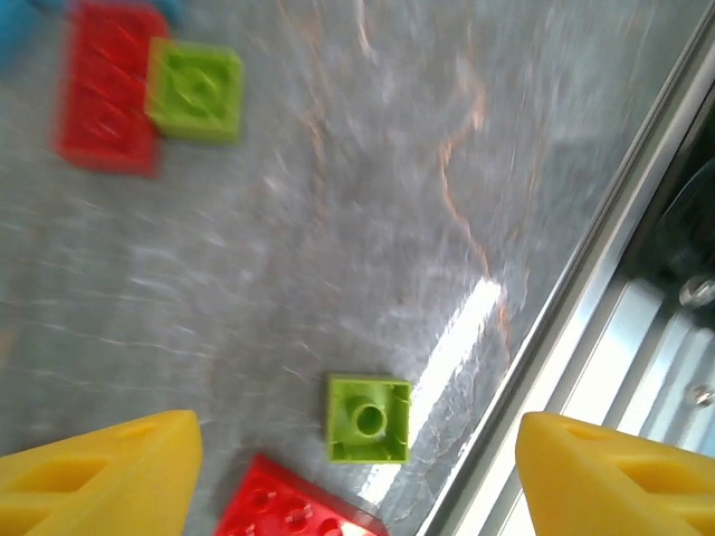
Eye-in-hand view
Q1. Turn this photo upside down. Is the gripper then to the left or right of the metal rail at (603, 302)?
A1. right

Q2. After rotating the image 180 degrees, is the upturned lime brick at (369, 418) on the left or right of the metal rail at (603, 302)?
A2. right

